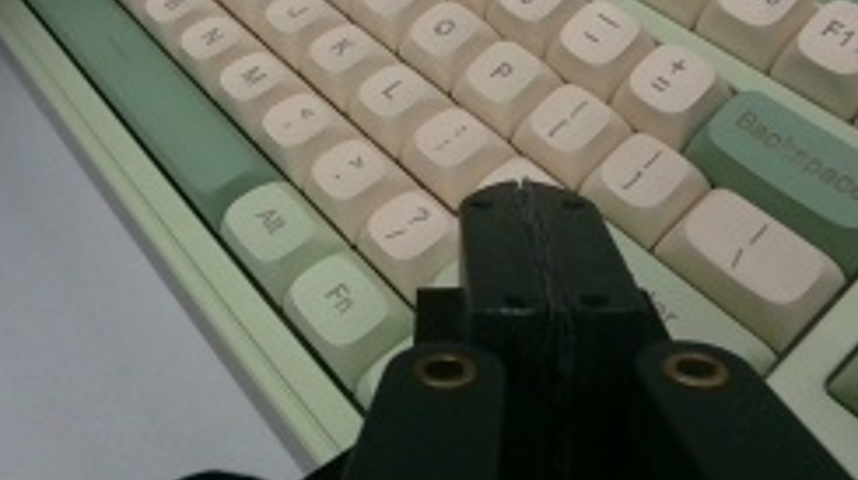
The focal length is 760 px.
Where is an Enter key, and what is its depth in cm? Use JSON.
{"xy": [768, 155], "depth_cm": 13.5}
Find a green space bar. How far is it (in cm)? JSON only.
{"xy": [194, 141], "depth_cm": 16.4}
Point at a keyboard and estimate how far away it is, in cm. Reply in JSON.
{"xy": [390, 15], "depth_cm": 17.4}
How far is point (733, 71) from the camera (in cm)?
15.3
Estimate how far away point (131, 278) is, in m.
0.180
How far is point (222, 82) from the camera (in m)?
0.171
